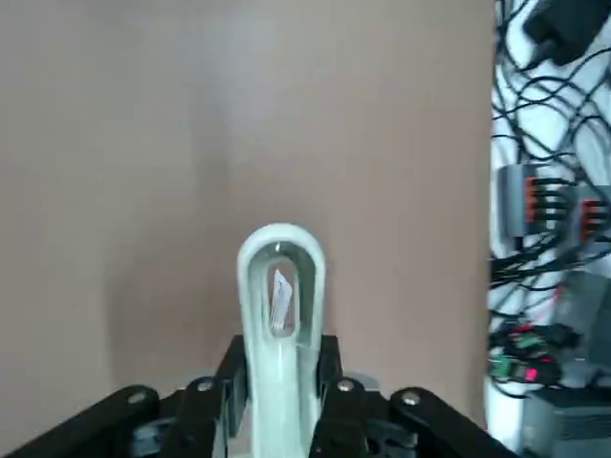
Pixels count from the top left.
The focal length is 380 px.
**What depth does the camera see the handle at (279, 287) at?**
21.9 cm

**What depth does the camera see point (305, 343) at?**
14.0 cm

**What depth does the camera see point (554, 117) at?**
50.8 cm

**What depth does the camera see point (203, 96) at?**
40.0 cm

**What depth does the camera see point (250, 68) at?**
41.0 cm

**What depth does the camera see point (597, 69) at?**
52.2 cm

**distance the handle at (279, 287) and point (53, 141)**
30.1 cm

